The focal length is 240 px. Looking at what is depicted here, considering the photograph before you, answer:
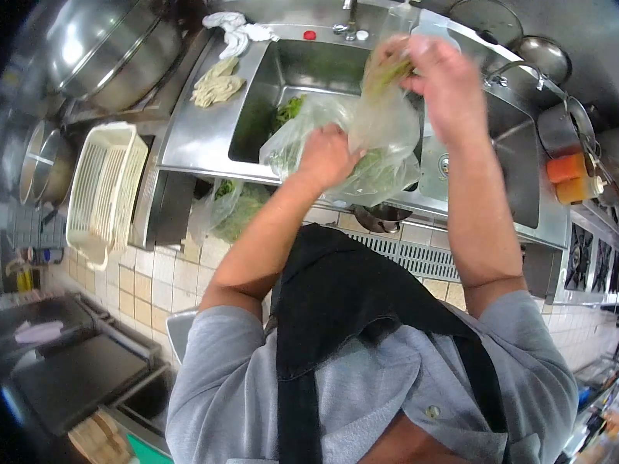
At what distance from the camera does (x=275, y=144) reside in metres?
0.509

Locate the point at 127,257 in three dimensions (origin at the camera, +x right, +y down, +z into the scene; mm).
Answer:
(-1395, 187, 1420)

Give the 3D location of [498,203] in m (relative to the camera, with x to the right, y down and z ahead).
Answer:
(0.214, -0.034, 0.208)

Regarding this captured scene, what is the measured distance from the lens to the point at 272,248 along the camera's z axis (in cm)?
32.8

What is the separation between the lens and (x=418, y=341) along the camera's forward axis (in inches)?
7.44

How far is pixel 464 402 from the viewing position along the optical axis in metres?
0.119

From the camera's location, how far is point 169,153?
59.6cm

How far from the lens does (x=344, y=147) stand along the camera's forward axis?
36.7 cm

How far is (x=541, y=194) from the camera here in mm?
530

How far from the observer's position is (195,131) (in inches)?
23.33

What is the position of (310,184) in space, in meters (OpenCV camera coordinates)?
(0.001, -0.070, 0.350)

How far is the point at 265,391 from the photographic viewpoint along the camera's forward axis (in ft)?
0.533
